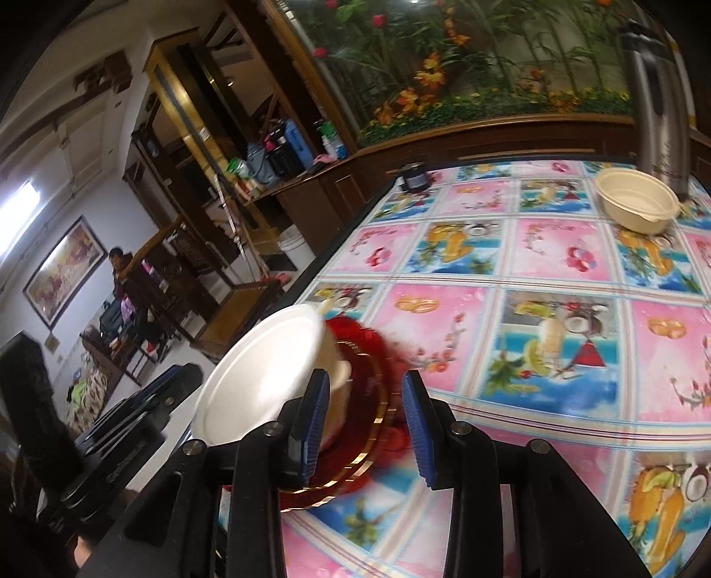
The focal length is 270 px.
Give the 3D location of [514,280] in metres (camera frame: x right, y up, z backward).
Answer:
(0.169, 0.028, -0.271)

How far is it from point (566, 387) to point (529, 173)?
441 mm

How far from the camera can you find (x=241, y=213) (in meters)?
2.058

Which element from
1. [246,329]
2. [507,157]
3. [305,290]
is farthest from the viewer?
[246,329]

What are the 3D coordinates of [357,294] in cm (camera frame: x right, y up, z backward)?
(-0.7, 1.7, -37.9)

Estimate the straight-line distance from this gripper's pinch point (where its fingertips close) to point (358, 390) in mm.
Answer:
121

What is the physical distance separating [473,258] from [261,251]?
2331 millimetres

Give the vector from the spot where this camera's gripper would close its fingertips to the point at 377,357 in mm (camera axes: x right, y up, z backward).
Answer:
(11, -8, -107)

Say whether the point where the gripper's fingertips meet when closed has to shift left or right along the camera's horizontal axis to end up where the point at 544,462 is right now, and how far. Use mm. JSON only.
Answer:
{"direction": "right", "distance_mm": 53}

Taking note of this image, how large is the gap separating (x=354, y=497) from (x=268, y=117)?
2.204 meters

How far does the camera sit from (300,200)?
160.1cm

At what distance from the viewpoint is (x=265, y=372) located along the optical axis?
9.10 inches

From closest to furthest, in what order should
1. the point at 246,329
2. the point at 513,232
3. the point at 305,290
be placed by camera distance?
the point at 513,232, the point at 305,290, the point at 246,329

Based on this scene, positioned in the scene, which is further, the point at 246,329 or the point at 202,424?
the point at 246,329

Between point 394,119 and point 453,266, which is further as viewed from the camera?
point 394,119

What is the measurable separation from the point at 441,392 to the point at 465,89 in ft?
4.353

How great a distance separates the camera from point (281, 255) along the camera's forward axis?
7.463 feet

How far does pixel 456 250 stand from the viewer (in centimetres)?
35.4

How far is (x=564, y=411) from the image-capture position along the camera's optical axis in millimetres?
158

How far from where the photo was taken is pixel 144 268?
2.154m

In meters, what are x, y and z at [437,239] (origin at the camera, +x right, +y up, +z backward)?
(0.111, 0.099, -0.391)

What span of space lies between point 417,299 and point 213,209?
4.272 metres

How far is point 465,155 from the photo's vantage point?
1.072 metres

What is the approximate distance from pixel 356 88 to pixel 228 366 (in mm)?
1499

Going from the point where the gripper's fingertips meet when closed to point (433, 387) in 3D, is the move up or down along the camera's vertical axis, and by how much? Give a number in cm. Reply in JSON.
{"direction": "down", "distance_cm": 3.6}

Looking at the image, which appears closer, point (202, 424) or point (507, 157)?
point (202, 424)

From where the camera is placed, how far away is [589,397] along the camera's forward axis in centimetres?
15.1
